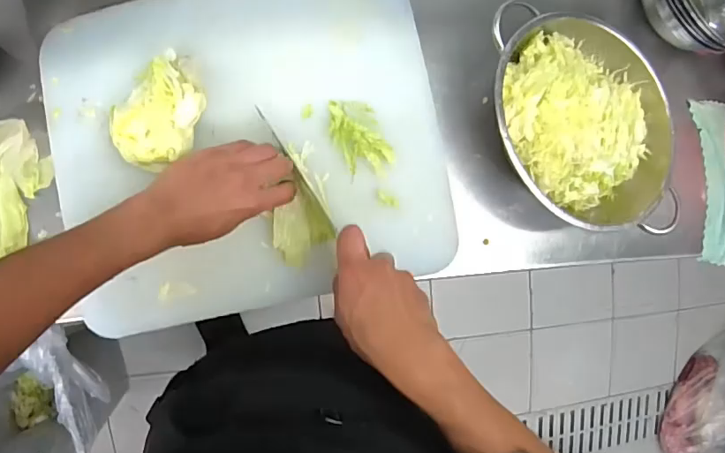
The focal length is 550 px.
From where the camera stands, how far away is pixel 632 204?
616 millimetres

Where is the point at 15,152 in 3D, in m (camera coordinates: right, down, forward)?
(-0.366, -0.096, 0.500)

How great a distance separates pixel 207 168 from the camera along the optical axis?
43.5 cm

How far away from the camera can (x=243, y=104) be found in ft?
1.718

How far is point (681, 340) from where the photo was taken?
1.634 m

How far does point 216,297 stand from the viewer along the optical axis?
514mm

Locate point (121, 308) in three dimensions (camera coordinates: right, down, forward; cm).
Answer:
(-23.6, 7.4, 49.5)

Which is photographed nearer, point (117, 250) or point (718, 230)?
point (117, 250)

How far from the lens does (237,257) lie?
1.692 feet

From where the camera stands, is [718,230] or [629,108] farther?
[718,230]

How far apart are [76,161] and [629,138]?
0.584 meters

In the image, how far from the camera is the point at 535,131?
53.9 centimetres

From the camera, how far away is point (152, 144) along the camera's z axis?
18.31 inches

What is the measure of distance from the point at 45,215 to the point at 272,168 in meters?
0.256

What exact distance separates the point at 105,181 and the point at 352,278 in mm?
265

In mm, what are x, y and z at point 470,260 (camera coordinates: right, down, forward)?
(119, 36, 599)

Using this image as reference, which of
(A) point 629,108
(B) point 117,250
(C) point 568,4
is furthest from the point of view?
(C) point 568,4

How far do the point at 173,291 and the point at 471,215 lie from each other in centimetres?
33.0

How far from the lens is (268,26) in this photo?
537mm

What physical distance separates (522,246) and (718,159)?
364mm

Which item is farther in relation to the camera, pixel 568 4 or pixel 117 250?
pixel 568 4

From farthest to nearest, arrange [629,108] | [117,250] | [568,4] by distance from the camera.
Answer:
[568,4] → [629,108] → [117,250]

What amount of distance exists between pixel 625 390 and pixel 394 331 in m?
1.535
